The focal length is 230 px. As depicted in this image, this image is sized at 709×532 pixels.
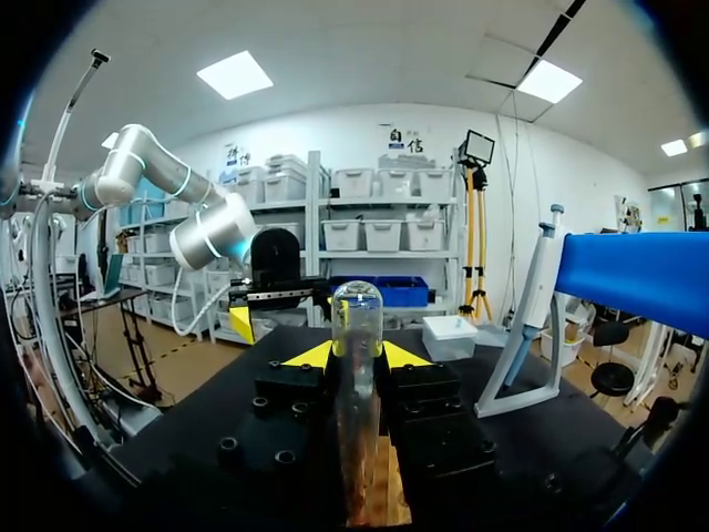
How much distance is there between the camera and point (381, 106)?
2.229m

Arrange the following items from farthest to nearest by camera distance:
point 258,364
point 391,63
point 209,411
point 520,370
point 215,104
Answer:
point 215,104 → point 391,63 → point 258,364 → point 520,370 → point 209,411

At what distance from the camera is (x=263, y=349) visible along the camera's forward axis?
523mm

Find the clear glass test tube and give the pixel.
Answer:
(358, 321)

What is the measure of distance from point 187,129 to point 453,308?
385.6 centimetres

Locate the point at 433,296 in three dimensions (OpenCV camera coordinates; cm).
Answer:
(59.9, 30.3, 180.5)

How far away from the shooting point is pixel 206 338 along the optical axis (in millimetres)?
2084

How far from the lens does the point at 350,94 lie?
2074 mm

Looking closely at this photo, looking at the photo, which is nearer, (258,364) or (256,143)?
(258,364)

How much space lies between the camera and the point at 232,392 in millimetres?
323

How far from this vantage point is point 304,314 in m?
2.128

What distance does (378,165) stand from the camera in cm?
226.9

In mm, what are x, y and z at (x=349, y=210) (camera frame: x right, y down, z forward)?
(-95, -471, 2219)

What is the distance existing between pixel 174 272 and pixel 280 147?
2.182m

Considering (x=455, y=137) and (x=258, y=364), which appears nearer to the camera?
(x=258, y=364)

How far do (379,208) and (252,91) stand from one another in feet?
6.042

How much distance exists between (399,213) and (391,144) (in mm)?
777

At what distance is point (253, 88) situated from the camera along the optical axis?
171.0 cm
